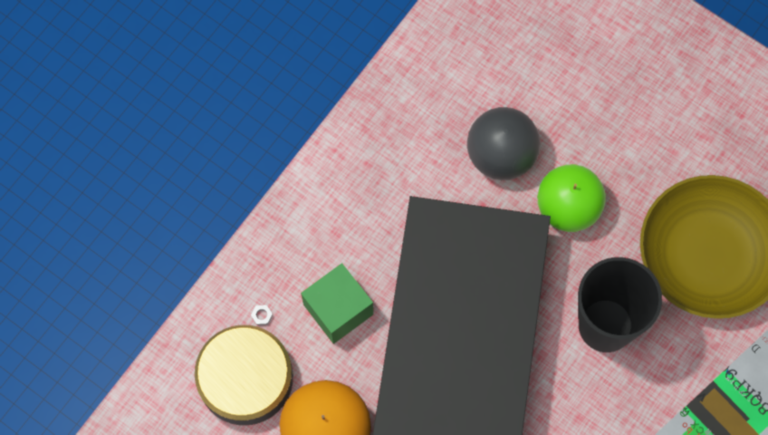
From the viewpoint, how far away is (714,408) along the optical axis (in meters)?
1.503

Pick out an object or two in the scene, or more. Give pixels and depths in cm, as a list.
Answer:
- ball [504, 143]: 150.9 cm
- bowl [709, 246]: 154.3 cm

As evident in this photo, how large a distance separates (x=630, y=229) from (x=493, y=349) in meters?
0.189

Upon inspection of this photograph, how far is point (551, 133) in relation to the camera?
5.183 feet

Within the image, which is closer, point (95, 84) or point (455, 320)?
point (455, 320)

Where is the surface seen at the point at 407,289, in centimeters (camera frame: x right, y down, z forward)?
(2.0, 6.3, 147.9)

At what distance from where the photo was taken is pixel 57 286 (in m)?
2.314

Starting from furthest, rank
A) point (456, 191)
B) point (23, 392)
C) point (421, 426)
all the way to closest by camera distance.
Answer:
point (23, 392) → point (456, 191) → point (421, 426)

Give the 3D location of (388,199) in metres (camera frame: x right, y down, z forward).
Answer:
(0.005, -0.016, 1.562)

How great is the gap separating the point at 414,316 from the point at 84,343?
0.928 metres

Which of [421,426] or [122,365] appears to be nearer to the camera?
[421,426]

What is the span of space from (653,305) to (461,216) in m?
0.186

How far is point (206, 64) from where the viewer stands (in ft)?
7.896

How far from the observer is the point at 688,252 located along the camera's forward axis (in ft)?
5.056

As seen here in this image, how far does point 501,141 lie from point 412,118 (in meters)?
0.112

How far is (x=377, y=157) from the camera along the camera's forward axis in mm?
1574

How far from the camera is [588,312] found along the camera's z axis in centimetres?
152.6

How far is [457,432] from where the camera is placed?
1442 millimetres
